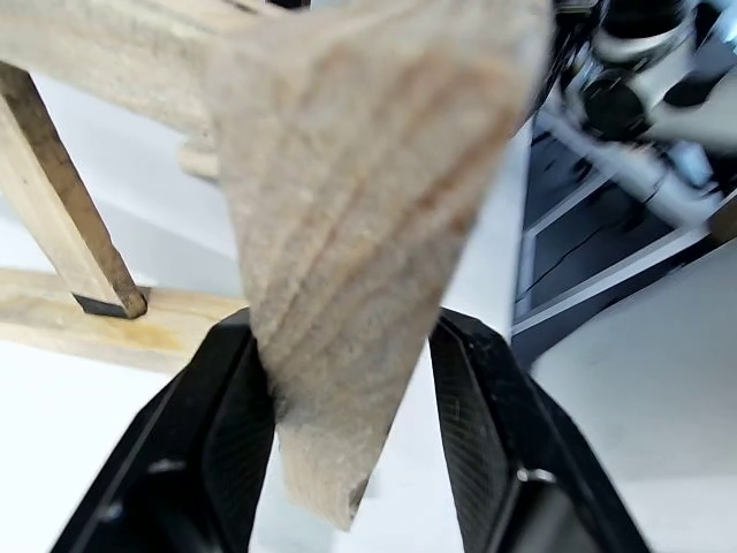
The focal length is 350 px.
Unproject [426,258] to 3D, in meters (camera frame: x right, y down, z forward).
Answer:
(0.009, -0.006, 0.053)

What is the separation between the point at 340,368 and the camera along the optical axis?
0.07 meters

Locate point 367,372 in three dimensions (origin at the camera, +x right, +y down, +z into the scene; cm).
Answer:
(0.0, 1.4, 6.5)

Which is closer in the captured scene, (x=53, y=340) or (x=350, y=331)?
(x=350, y=331)

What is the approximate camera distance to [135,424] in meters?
0.06

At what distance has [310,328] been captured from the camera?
0.06 meters

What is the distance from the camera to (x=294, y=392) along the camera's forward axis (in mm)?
73

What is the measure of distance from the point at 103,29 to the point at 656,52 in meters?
0.36

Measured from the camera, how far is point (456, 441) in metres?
0.07

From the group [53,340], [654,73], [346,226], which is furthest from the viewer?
[654,73]

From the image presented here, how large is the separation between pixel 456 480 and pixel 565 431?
2.4cm

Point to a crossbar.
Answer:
(105, 334)

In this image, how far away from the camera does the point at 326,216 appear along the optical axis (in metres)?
0.05

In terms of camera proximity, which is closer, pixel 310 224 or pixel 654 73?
pixel 310 224

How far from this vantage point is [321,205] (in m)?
0.05

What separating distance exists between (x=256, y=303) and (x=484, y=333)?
4.5 centimetres

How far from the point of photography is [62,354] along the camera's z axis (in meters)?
0.20
